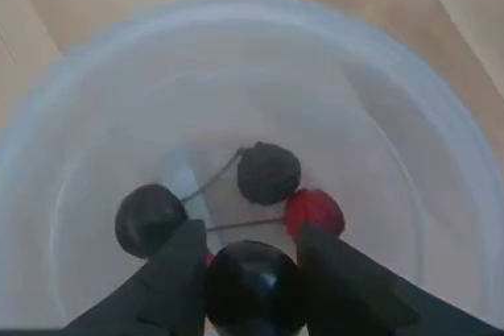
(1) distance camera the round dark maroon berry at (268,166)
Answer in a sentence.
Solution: Looking through the camera, the round dark maroon berry at (268,166) is about 0.147 m away.
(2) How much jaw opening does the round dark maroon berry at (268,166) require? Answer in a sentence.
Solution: The physical width of the round dark maroon berry at (268,166) comes out to 0.022 m.
